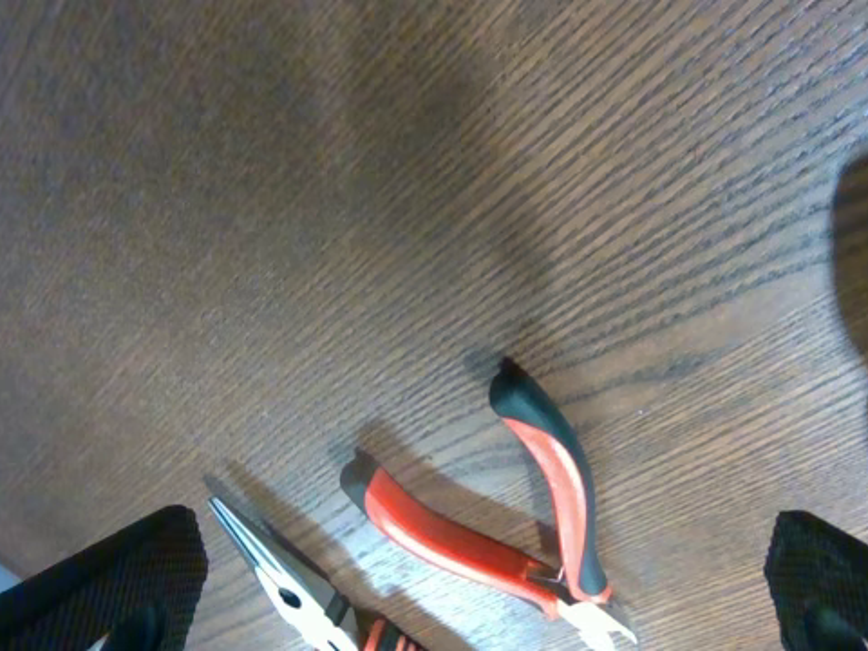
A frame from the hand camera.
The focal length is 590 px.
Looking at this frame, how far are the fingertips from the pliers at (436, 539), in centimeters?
9.7 cm
